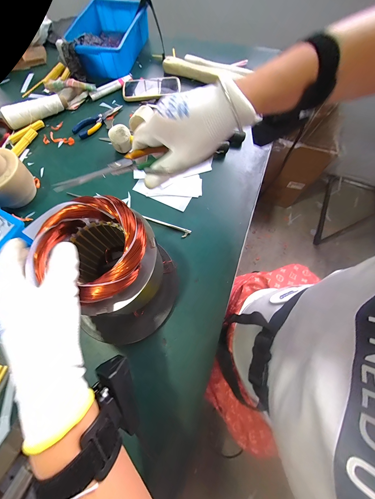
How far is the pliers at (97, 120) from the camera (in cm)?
54.8
